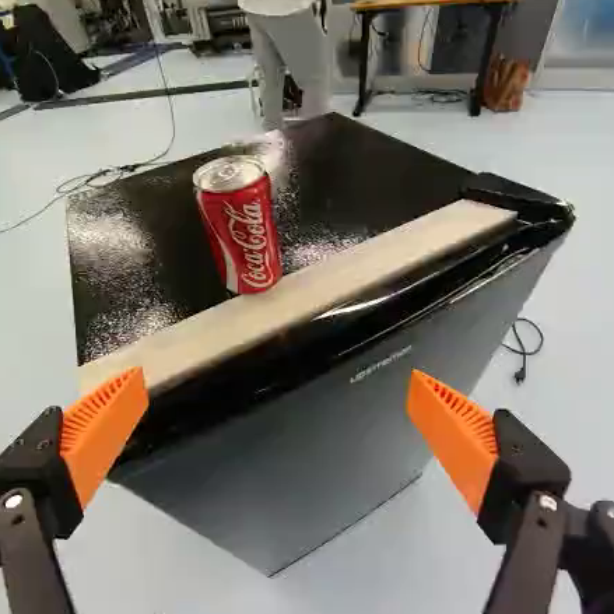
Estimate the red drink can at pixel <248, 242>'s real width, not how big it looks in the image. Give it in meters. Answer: 0.053m.
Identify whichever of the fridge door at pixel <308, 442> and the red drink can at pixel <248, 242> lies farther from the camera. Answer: The fridge door.
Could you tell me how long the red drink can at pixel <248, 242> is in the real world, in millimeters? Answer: 113mm.
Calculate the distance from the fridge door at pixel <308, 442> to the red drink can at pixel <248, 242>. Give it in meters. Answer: 0.218m.
